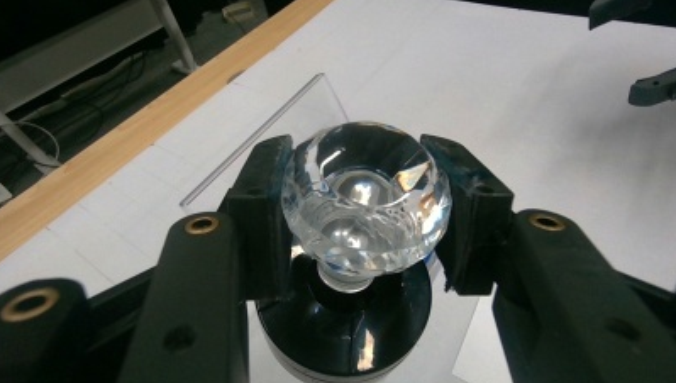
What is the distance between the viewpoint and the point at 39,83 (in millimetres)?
1324

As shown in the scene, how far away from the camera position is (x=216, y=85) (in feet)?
1.54

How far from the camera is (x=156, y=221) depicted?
317 millimetres

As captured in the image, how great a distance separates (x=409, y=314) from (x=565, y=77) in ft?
1.22

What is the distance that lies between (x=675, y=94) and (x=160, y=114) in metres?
0.48

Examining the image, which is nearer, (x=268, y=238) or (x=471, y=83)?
(x=268, y=238)

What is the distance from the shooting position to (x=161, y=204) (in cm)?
32.9

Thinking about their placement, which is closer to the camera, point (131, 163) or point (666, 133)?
point (666, 133)

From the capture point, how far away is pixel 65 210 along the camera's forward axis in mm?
360

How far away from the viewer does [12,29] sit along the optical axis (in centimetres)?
120.5

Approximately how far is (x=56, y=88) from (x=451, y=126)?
1.82 metres

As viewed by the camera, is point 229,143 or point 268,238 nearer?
point 268,238

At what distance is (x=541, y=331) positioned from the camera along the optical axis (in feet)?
0.21

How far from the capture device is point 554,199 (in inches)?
11.14

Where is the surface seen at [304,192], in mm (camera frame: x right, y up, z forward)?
(-8, 0, 91)

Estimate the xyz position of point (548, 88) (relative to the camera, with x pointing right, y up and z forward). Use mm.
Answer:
(210, 103, 365)

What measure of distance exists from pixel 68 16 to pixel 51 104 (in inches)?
16.60
